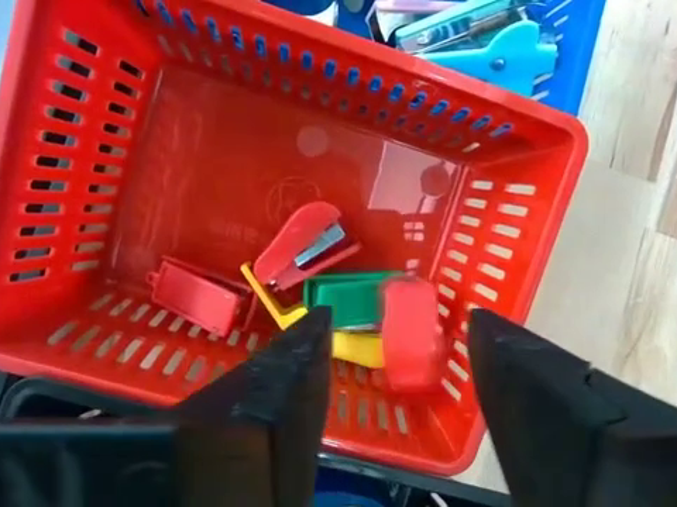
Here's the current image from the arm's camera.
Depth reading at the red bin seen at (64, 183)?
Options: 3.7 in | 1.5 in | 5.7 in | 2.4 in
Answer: 5.7 in
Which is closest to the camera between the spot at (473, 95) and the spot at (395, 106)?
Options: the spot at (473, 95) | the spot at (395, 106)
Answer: the spot at (473, 95)
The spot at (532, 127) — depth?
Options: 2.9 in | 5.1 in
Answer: 5.1 in
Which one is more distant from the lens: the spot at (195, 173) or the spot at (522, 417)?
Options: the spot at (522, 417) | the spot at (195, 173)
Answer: the spot at (195, 173)
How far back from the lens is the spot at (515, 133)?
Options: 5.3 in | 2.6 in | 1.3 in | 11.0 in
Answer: 5.3 in
